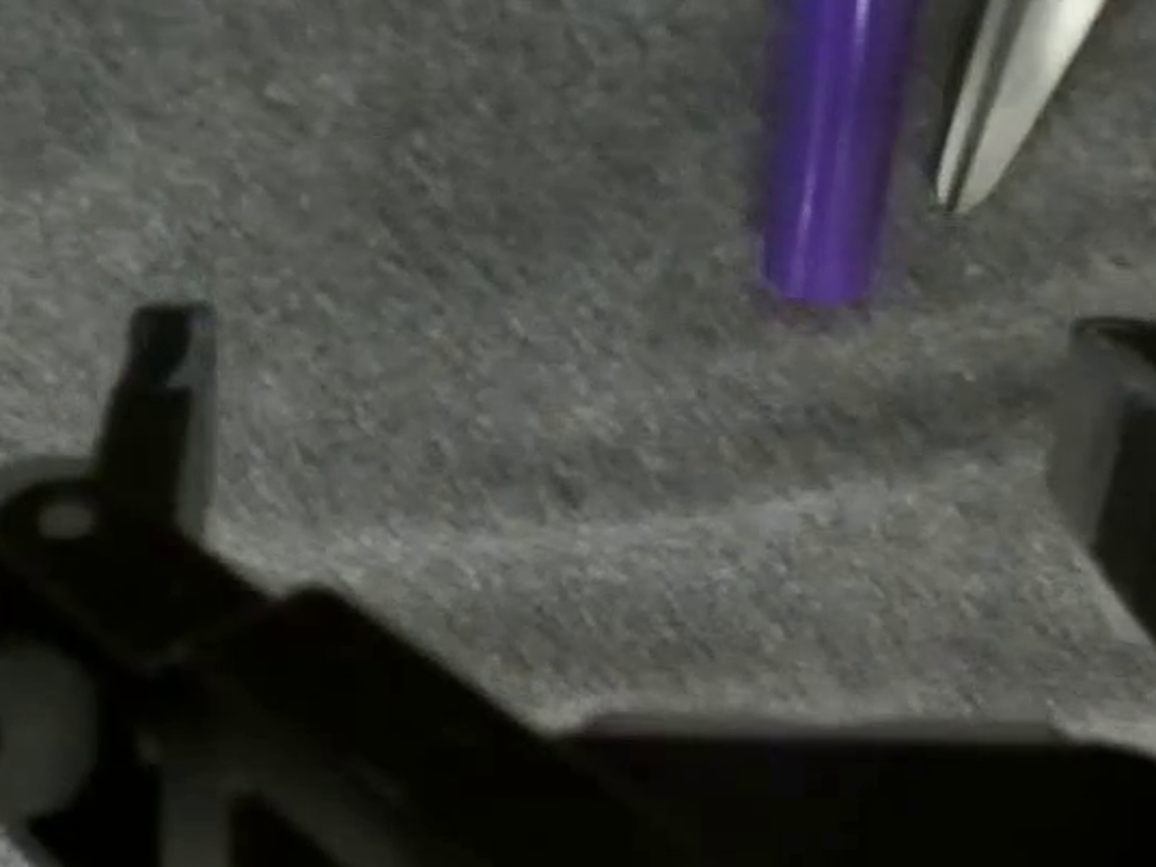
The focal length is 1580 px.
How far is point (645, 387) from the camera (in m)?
0.23
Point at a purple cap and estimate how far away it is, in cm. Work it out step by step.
Pixel: (848, 7)
Endpoints: (775, 121), (895, 139)
Apparent size = sqrt((895 - 775)**2 + (139 - 121)**2) = 121 px
Actual size ~ 1.4 cm
Distance = focal length * actual size / apparent size = 1580 * 1.4 / 121 = 18.3 cm
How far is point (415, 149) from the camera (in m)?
0.20
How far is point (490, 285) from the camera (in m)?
0.22
